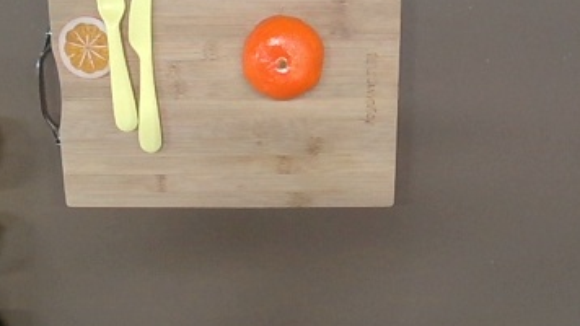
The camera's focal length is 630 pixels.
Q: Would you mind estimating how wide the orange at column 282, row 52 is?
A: approx. 7.0 cm
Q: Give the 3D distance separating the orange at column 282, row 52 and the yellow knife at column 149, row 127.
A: approx. 16.0 cm
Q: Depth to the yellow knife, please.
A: approx. 61.3 cm
